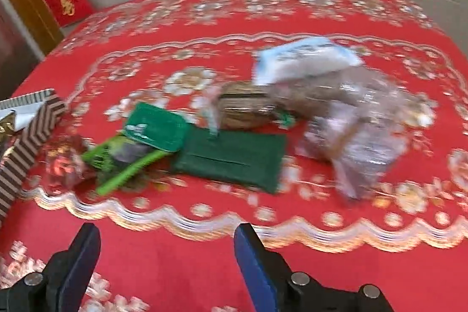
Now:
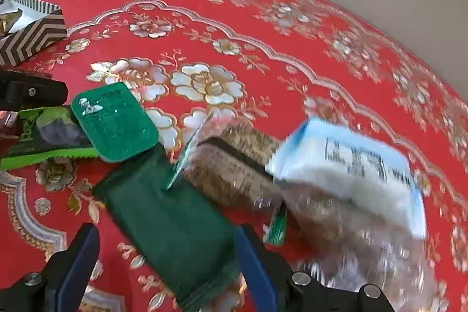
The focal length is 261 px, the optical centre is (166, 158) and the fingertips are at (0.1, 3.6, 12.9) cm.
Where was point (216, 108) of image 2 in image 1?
[206, 89]
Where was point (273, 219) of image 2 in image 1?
[279, 114]
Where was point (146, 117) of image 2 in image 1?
[173, 114]
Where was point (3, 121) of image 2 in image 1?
[74, 172]
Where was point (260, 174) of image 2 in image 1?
[255, 97]
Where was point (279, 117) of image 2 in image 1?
[244, 70]
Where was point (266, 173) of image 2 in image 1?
[258, 94]
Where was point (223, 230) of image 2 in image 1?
[258, 137]
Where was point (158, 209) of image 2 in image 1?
[215, 151]
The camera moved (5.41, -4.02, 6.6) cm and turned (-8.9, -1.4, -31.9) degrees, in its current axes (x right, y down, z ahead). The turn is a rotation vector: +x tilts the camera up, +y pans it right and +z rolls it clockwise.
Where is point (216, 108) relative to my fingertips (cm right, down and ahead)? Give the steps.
Match in image 1: (206, 89)
Lens distortion: small
Without the rotation = (206, 89) rotated by (8.9, 1.4, 31.9) degrees = (258, 81)
Disparity in x = 258 − 216 = 42 px
Pixels from centre = 258 − 166 = 92 px
Depth = (focal length × move right − pixels from centre × move ahead) / disparity = (261 × 5.41 − 92 × 6.6) / 42 = (1412.01 − 607.2) / 42 = 804.81 / 42 = 19.2 cm
Right of the camera ≈ 3.8 cm
Down from the camera ≈ -3.8 cm
From the fingertips = (right, down, depth) − fingertips = (3.8, -3.8, 19.2) − (0.1, 3.6, 12.9) = (3.7, -7.4, 6.3) cm
Between the fingers? no
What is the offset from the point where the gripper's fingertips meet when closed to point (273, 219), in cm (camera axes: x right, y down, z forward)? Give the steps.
Match in image 1: (279, 114)
Lens distortion: large, but it mostly cancels out here
Without the rotation = (279, 114) rotated by (8.9, 1.4, 31.9) degrees = (306, 144)
Disparity in y = 144 − 219 = -75 px
Pixels from centre = 144 − 158 = -14 px
Depth = (focal length × move down − pixels from centre × move ahead) / disparity = (261 × (-4.02) − (-14) × 6.6) / (-75) = (-1049.22 − (-92.4)) / (-75) = -956.82 / (-75) = 12.8 cm
Right of the camera ≈ 5.7 cm
Down from the camera ≈ 3.2 cm
From the fingertips = (right, down, depth) − fingertips = (5.7, 3.2, 12.8) − (0.1, 3.6, 12.9) = (5.6, -0.4, -0.1) cm
Between the fingers? no
